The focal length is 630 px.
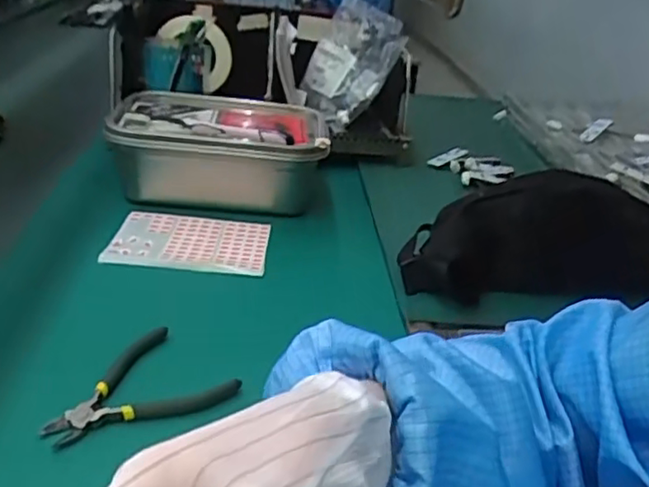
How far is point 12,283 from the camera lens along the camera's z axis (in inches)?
30.30

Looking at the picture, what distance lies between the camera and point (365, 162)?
0.864 meters

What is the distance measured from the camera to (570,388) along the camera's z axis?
351 millimetres

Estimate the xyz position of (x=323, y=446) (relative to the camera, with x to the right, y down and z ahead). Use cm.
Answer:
(0.0, 6.4, 20.1)

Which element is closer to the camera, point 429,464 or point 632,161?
point 429,464

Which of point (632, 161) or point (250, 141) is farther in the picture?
point (632, 161)

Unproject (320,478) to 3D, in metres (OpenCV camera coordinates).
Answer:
(-0.001, 0.070, 0.190)

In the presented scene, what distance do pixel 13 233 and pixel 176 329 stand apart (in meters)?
0.262

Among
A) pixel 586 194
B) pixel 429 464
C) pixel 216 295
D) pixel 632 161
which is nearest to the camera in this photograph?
pixel 429 464

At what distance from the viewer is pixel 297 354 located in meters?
0.297

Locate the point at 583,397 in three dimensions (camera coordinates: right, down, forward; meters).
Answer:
(0.143, 0.085, 0.343)

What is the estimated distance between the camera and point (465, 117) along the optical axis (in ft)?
3.404

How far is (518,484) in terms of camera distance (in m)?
0.319

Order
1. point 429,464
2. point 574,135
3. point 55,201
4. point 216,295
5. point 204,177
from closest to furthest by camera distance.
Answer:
point 429,464 → point 216,295 → point 204,177 → point 55,201 → point 574,135

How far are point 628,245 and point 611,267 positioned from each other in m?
0.027

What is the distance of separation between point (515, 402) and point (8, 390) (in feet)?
2.189

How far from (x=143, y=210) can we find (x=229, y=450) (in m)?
0.536

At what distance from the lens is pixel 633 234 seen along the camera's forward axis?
23.42 inches

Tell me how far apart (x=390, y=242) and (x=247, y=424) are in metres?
0.688

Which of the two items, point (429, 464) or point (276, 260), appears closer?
point (429, 464)

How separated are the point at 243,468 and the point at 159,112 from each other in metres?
0.618

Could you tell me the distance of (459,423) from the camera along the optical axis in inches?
9.60

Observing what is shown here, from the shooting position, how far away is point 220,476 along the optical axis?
7.36 inches
